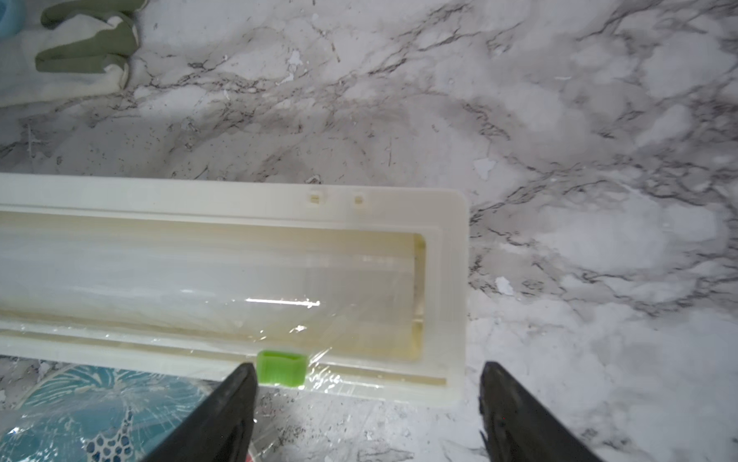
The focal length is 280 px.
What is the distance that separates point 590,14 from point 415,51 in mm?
126

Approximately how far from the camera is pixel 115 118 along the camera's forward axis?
224mm

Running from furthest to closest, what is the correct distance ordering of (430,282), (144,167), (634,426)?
(144,167), (634,426), (430,282)

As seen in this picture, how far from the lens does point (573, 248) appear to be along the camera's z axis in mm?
197

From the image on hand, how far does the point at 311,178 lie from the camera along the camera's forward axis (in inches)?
8.30

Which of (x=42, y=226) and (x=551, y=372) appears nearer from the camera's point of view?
(x=42, y=226)

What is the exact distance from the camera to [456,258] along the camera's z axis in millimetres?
127

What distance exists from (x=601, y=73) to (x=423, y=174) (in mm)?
141

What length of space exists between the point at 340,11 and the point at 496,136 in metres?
0.15

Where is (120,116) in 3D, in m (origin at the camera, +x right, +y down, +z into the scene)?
(-0.208, -0.089, 0.224)

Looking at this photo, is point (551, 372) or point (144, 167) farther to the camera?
point (144, 167)

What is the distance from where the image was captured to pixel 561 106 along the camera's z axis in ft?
0.66

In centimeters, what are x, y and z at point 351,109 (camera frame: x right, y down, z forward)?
(-1.4, -8.7, 21.1)

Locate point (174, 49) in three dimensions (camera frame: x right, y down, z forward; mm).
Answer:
(-162, -142, 223)

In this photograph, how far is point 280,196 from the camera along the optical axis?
13.3cm

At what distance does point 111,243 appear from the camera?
0.14 metres

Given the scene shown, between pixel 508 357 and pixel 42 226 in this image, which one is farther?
pixel 508 357

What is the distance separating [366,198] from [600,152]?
180mm

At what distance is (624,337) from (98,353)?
1.029ft

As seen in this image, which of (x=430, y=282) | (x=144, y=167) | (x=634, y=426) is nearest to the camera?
(x=430, y=282)

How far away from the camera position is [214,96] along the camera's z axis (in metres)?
0.22

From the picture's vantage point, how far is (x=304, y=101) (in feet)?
0.70

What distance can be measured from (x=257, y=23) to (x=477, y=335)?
11.04 inches
